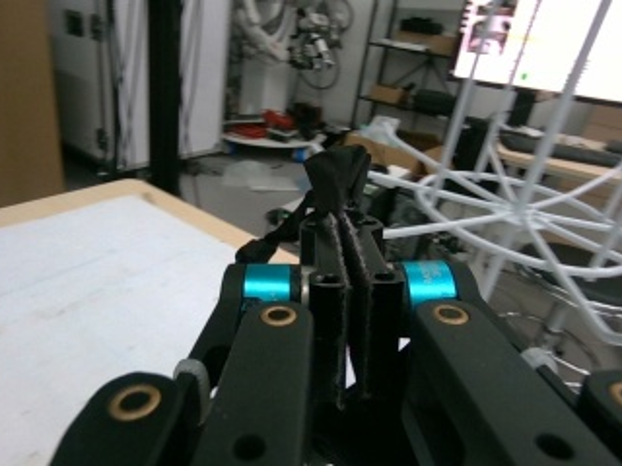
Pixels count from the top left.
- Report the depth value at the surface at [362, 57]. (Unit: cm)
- The camera is 321.5 cm from the surface at [362, 57].
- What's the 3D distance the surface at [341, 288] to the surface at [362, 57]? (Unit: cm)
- Around 343.1 cm, point to point.
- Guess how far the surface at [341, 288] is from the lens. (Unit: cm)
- 8.1 cm, roughly.
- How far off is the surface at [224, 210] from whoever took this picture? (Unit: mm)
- Close to 2198 mm.
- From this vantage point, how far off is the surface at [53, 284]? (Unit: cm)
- Looks like 42.0 cm.
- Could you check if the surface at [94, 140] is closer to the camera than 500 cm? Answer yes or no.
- Yes
